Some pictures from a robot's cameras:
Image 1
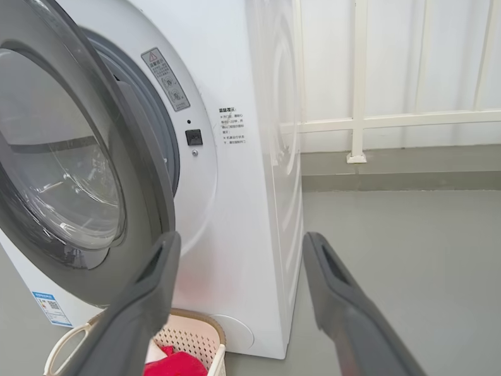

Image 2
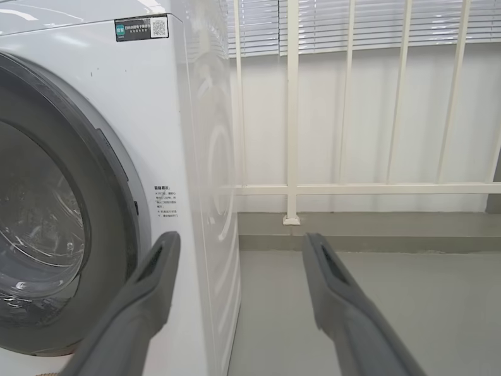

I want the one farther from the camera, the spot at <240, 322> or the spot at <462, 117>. the spot at <462, 117>
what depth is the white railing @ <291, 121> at 47.0 inches
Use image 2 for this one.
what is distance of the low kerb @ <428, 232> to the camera 48.1 inches
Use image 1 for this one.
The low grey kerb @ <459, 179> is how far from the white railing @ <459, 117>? 8.5 inches
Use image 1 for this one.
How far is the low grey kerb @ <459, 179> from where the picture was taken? 42.7 inches
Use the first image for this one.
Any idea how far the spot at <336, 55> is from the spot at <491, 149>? 26.7 inches
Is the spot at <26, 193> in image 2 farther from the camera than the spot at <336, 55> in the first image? nope
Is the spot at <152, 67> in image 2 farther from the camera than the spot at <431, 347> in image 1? nope
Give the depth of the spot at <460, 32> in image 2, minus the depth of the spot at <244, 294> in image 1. 22.6 inches
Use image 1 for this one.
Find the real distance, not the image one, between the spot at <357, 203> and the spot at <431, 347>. 22.0 inches
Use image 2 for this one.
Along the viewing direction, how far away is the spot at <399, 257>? 46.2 inches
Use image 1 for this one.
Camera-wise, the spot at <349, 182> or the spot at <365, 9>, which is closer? the spot at <365, 9>
